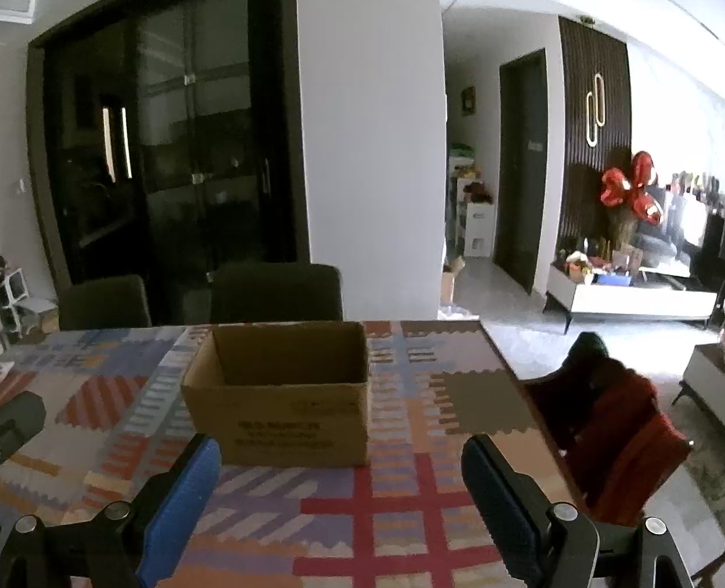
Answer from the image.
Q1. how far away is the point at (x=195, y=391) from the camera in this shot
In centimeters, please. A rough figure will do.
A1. Roughly 39 centimeters

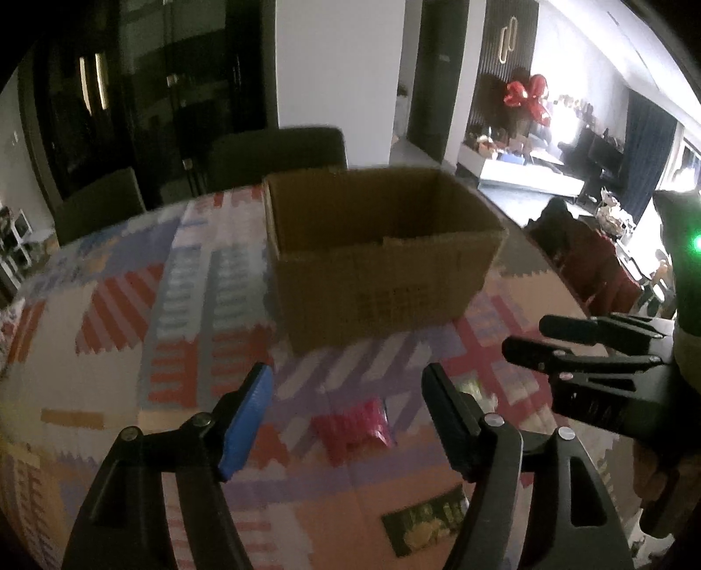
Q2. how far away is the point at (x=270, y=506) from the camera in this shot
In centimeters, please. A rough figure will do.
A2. Roughly 20 centimeters

